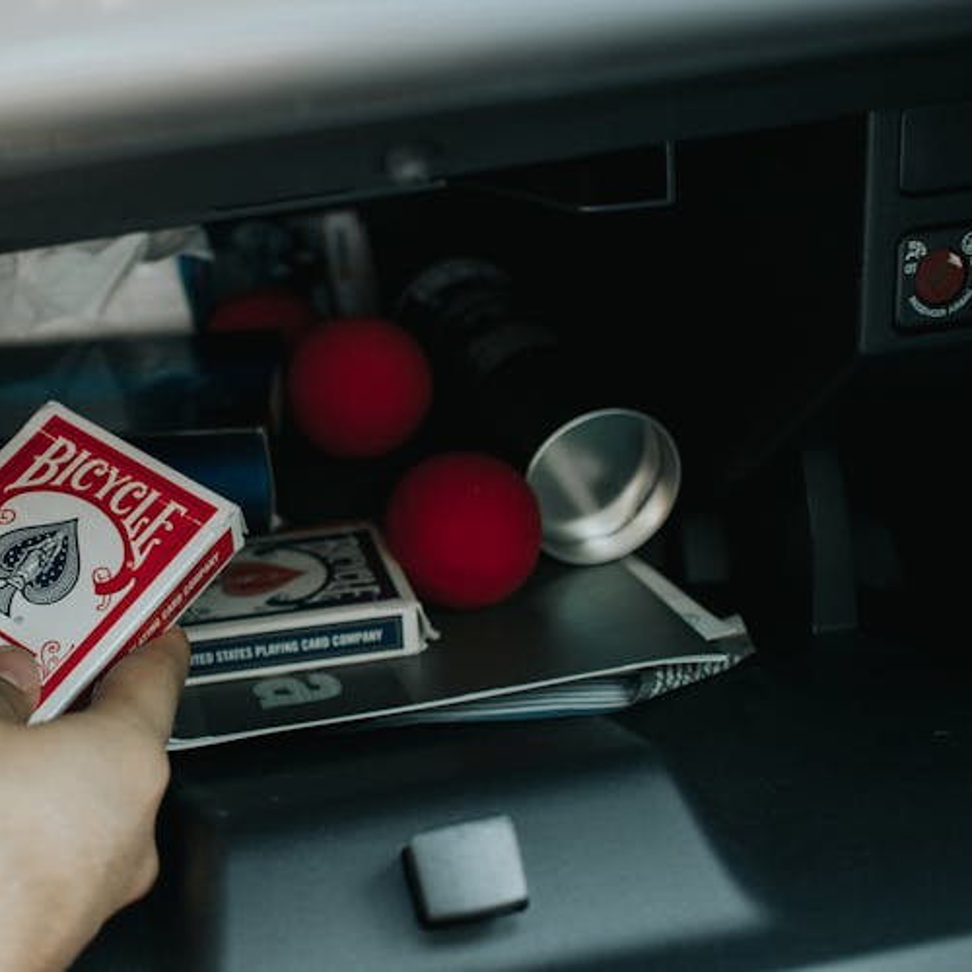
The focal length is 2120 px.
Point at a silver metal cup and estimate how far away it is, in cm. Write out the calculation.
Pixel: (603, 485)
Edge pixels: (551, 555), (652, 418)
Apparent span = √((652 − 551)² + (555 − 418)²) = 170 px
Physical span ≈ 5.2 cm
Depth = focal length × physical span ÷ apparent span = 2120 × 5.2 ÷ 170 = 64.8 cm
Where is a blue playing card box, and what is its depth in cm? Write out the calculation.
Pixel: (304, 605)
Edge pixels: (185, 630), (409, 586)
Apparent span = √((409 − 185)² + (630 − 586)²) = 228 px
Physical span ≈ 6.4 cm
Depth = focal length × physical span ÷ apparent span = 2120 × 6.4 ÷ 228 = 59.5 cm
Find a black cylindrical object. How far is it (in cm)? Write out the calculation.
Pixel: (547, 413)
Edge pixels: (426, 269), (652, 533)
Apparent span = √((652 − 426)² + (533 − 269)²) = 348 px
Physical span ≈ 10.6 cm
Depth = focal length × physical span ÷ apparent span = 2120 × 10.6 ÷ 348 = 64.6 cm
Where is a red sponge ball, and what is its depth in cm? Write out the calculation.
Pixel: (463, 529)
Edge pixels: (418, 463), (508, 595)
Apparent span = √((508 − 418)² + (595 − 463)²) = 160 px
Physical span ≈ 4.6 cm
Depth = focal length × physical span ÷ apparent span = 2120 × 4.6 ÷ 160 = 61.0 cm
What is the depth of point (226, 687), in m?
0.59
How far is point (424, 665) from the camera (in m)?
0.59
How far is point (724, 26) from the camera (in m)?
0.45
